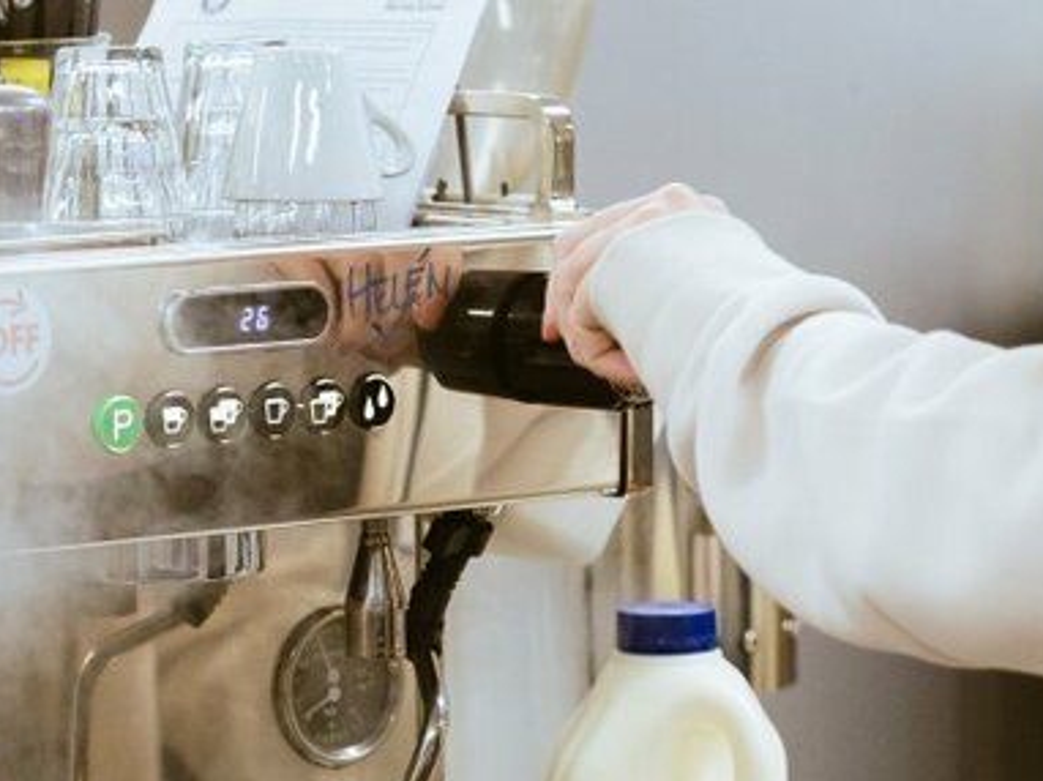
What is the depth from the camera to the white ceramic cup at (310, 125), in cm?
207.0
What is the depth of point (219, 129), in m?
2.108
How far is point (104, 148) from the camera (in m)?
2.101
